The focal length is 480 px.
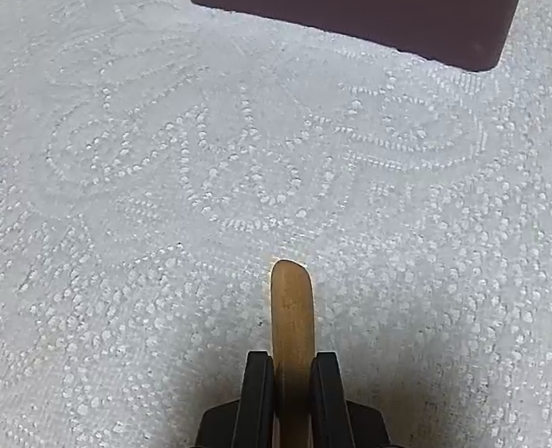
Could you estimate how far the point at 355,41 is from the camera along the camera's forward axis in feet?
0.746

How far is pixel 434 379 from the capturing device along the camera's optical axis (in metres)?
0.136

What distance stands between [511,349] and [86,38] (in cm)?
26.4

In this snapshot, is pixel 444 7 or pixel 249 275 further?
pixel 444 7

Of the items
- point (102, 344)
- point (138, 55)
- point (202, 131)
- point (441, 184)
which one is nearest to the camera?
point (102, 344)

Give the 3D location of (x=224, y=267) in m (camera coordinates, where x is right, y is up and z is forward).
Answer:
(-0.018, -0.015, 0.164)

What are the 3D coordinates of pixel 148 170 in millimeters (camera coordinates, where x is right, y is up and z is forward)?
(-52, 22, 191)

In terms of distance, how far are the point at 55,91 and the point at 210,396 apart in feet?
0.586

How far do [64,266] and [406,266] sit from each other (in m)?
0.125

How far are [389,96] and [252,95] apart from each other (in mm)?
61

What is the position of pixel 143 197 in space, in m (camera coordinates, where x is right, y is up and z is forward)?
(-0.052, 0.011, 0.183)

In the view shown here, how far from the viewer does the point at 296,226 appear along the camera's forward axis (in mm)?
170

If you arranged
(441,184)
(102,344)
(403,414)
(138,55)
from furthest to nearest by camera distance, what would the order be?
(138,55) → (441,184) → (102,344) → (403,414)

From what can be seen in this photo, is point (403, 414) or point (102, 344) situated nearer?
point (403, 414)

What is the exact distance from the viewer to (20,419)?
137 millimetres

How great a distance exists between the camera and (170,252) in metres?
0.169

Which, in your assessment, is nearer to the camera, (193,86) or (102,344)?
(102,344)

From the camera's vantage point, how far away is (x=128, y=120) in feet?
0.684

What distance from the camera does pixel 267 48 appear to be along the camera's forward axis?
228 millimetres

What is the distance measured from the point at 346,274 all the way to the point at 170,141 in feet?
0.311

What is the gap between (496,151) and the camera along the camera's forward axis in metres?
0.182

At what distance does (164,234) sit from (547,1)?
0.269 m

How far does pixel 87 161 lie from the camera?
19.7 cm
